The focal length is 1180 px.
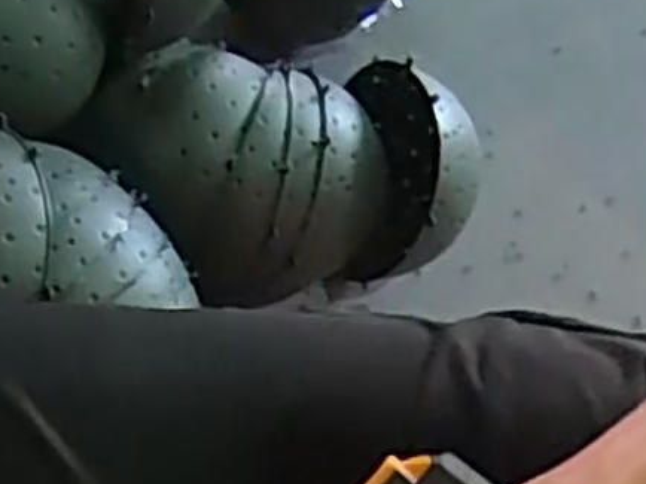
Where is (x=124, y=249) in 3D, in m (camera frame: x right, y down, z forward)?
(-0.154, 0.005, 0.912)

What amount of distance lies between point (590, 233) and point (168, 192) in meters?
0.514

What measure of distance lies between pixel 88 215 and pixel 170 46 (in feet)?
0.872

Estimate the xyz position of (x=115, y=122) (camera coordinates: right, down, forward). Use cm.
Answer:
(-18.2, -10.4, 103.1)

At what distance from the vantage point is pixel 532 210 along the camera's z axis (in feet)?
4.343

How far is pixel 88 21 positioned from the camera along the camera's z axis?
3.384 feet

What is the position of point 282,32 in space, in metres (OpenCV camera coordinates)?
(-0.048, -0.233, 1.344)

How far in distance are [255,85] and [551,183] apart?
0.396m

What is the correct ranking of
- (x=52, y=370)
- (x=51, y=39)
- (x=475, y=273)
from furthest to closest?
(x=475, y=273) > (x=51, y=39) > (x=52, y=370)

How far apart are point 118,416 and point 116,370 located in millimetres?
23

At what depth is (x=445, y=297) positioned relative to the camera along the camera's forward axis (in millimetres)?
1261

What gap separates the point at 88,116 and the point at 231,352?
1.941 feet

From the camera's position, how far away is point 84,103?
102.8 cm

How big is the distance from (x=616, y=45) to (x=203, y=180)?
62.5 centimetres

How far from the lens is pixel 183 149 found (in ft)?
3.440

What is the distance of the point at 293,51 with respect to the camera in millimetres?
1376

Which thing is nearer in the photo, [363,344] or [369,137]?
[363,344]

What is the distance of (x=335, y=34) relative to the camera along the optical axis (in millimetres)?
1366

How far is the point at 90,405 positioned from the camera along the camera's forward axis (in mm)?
451

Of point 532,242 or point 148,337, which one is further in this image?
point 532,242

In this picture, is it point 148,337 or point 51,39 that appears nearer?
point 148,337

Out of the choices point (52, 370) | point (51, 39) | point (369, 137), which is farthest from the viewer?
point (369, 137)

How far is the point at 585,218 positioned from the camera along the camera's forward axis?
133.5 cm
